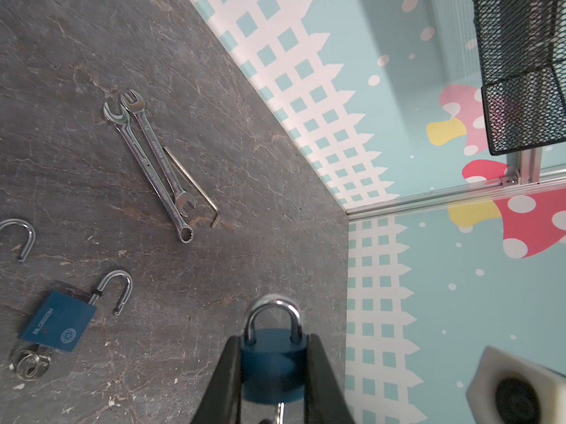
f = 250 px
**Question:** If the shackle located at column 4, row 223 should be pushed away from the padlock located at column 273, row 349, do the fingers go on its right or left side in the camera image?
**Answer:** right

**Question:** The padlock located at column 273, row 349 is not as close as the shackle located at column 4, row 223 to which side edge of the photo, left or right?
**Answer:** left

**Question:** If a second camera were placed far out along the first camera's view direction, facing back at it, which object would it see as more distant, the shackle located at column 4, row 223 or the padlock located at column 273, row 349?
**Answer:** the padlock

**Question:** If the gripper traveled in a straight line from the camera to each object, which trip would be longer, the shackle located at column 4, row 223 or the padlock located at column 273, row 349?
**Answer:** the shackle

